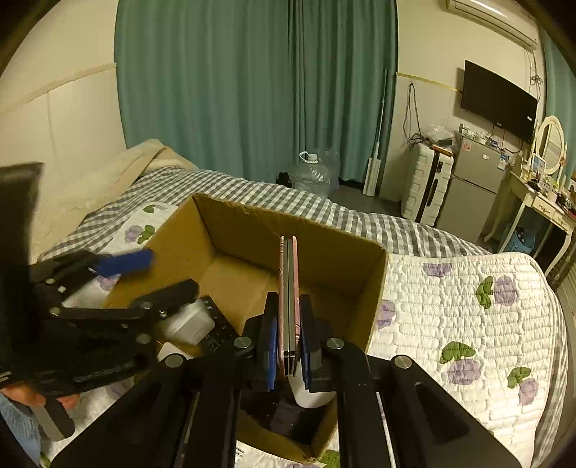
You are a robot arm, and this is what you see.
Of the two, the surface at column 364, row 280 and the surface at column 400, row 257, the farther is the surface at column 400, row 257.
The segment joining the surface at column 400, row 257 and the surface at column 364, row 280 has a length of 104mm.
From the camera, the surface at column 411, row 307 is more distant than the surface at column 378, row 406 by 196mm.
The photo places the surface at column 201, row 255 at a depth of 281mm.
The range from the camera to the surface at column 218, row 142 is 1270mm.
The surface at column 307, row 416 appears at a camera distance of 135mm.
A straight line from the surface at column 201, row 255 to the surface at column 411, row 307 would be 283mm long.
